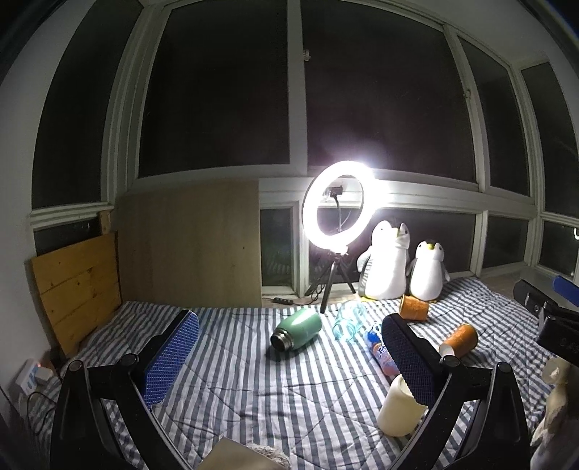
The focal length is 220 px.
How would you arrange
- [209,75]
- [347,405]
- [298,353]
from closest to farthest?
[347,405] → [298,353] → [209,75]

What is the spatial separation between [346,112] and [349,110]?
0.017m

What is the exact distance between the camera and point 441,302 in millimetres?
612

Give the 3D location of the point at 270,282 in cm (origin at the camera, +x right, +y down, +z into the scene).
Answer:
(-7.2, 13.4, 81.9)

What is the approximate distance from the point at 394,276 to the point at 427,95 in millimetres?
813

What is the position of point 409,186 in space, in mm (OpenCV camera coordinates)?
(429, -215, 699)

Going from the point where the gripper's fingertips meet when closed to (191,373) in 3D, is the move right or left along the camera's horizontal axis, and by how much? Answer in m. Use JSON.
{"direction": "left", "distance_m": 0.202}

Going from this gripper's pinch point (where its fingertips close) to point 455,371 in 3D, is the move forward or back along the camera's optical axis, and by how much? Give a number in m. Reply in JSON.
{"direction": "back", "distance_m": 0.076}

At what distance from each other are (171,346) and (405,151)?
92.2cm

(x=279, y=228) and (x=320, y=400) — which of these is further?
(x=279, y=228)

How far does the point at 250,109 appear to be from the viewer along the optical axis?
0.655 m

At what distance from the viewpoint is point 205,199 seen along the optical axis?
25.86 inches

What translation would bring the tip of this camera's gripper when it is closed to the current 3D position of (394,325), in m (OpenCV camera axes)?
(0.051, 0.004, -0.036)

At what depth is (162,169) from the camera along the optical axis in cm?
68.1

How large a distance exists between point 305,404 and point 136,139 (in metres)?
0.970

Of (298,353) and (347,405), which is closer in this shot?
(347,405)

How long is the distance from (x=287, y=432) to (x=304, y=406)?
0.212 feet

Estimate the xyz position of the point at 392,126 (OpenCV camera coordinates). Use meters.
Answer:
(0.396, -0.464, 0.709)

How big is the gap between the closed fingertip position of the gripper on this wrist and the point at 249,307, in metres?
0.571

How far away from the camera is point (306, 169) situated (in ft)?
2.262

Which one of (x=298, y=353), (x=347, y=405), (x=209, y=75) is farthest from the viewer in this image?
(x=209, y=75)

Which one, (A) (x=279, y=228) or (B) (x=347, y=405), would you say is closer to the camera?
(B) (x=347, y=405)

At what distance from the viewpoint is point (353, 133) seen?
711mm

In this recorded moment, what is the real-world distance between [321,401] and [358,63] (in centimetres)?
108.3

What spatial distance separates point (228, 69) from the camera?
2.012 ft

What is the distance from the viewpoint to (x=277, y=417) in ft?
0.939

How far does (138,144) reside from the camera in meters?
0.646
